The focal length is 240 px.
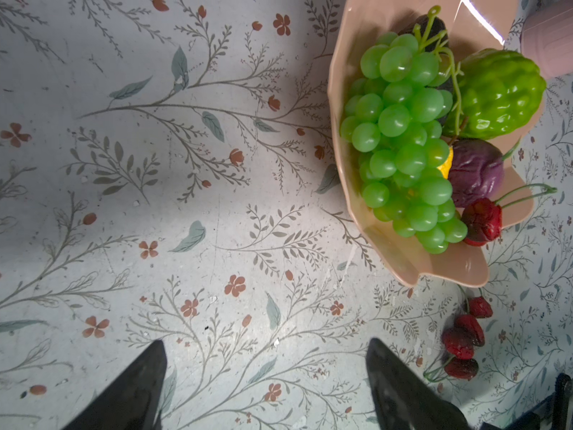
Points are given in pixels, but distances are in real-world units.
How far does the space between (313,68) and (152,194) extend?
166 millimetres

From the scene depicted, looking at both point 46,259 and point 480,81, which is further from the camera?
point 480,81

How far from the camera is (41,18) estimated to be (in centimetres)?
12.5

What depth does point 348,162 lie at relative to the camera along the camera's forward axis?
19.6cm

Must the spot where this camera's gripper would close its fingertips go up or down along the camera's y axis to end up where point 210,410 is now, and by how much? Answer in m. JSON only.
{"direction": "down", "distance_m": 0.089}

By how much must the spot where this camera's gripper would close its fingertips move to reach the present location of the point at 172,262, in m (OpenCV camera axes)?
(-0.071, -0.020, 0.070)

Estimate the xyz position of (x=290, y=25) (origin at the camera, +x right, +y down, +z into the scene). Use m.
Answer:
(0.002, -0.147, 0.201)

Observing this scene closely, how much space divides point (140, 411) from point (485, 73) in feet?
0.959

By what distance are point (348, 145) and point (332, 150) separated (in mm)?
34

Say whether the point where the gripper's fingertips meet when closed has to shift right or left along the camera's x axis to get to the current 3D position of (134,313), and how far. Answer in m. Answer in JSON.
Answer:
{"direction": "left", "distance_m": 0.093}

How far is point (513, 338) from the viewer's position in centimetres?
39.7

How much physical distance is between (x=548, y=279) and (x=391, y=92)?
0.491m

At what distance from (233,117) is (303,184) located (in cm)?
7.8

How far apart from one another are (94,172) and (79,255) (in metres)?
0.049

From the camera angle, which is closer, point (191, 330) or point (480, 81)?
point (191, 330)

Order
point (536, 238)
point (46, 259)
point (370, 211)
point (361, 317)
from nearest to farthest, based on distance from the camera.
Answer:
point (46, 259) < point (370, 211) < point (361, 317) < point (536, 238)

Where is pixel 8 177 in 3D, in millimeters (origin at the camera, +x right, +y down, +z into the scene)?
(-156, -20, 121)

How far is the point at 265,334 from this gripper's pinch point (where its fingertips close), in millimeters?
115

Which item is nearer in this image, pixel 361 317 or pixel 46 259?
pixel 46 259

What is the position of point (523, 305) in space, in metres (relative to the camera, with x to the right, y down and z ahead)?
(0.363, 0.130, 0.408)

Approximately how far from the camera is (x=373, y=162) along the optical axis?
174 mm

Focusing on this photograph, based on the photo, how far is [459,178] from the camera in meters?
0.226

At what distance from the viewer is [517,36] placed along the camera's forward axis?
0.370 m

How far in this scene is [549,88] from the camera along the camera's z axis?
0.422m

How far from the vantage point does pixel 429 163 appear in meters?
0.171

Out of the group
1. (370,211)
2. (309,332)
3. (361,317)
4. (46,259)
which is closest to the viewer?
(46,259)

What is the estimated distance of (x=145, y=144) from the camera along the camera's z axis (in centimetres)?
15.3
